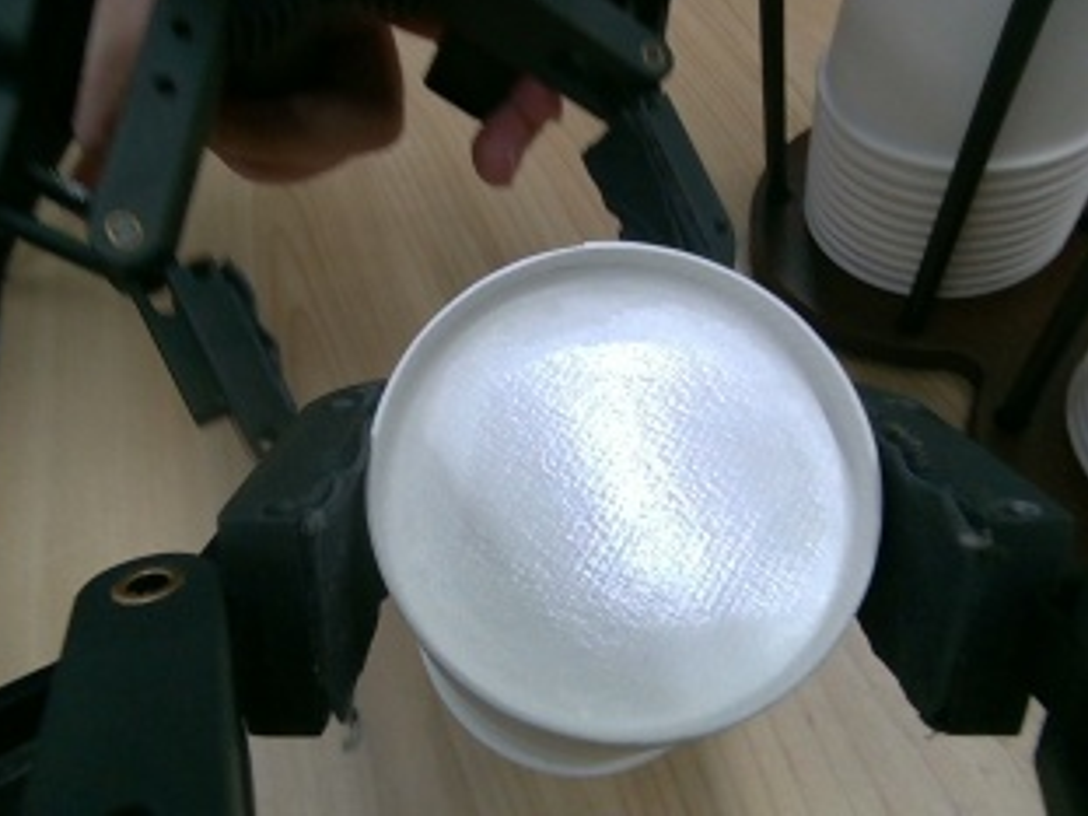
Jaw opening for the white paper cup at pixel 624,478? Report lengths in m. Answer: I'd put it at 0.049 m.
